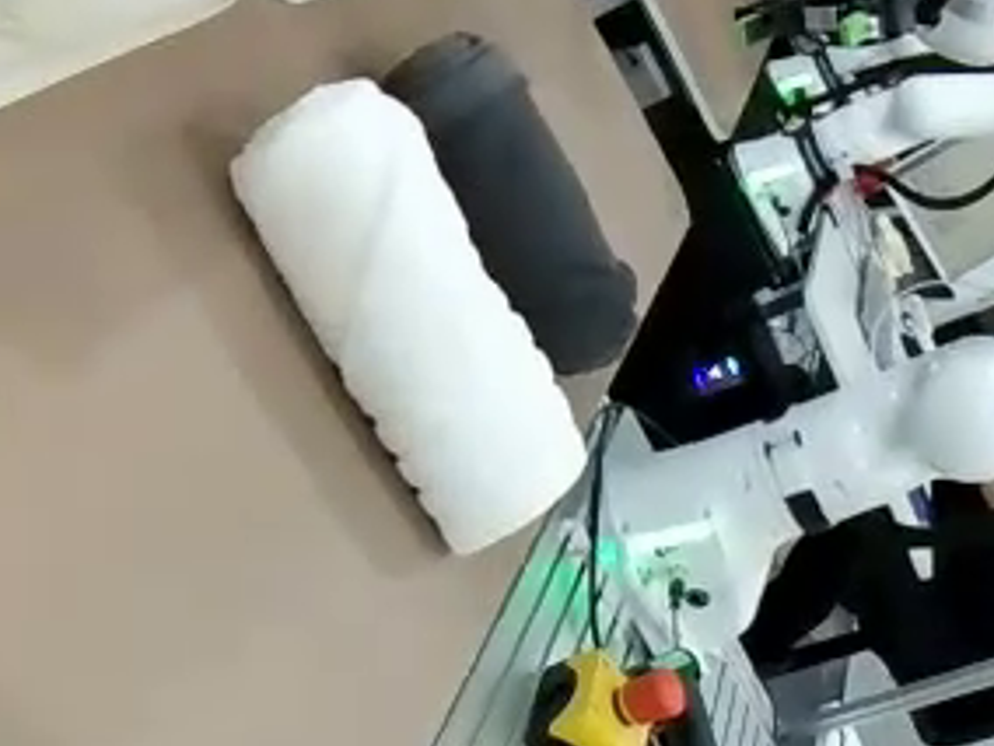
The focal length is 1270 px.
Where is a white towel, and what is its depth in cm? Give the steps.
Location: (341, 183)
Edge pixels: (298, 103), (523, 522)
Apparent size = √((523 - 298)² + (522 - 103)²) = 476 px
Real size ≈ 20.7 cm
Distance = focal length × real size / apparent size = 1270 × 20.7 / 476 = 55.2 cm
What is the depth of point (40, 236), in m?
0.43
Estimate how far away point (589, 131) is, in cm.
99.1
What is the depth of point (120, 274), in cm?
45.9
